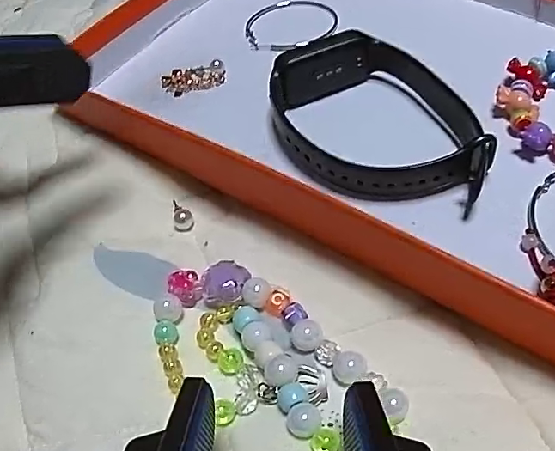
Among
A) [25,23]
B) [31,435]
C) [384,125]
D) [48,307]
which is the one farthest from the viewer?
[25,23]

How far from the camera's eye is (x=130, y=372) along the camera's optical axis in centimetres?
16.1

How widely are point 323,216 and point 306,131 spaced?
6.5 cm

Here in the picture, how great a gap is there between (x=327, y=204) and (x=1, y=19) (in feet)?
1.259

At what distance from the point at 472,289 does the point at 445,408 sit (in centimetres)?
3.5

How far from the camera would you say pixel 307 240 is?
0.183m

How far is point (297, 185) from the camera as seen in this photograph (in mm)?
160

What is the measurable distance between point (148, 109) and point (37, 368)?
13.5 centimetres

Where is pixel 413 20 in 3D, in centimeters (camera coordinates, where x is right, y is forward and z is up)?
(7.2, 25.8, 10.9)

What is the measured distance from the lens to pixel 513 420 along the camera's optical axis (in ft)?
0.433

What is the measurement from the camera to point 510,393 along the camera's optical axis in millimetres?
137

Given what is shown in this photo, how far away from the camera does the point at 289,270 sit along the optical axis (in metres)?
0.177

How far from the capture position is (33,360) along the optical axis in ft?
0.557

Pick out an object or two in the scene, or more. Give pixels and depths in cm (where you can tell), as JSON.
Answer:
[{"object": "orange tray", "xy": [411, 254], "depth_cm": 14.5}, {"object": "pearl stud", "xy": [184, 221], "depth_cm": 19.8}, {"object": "black watch band", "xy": [376, 125]}, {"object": "pastel bead bracelet", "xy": [265, 340]}]

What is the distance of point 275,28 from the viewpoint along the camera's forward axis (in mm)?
271

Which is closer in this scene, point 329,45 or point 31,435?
point 31,435

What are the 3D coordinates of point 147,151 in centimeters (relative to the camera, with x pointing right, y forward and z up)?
(-5.6, 22.3, 3.2)
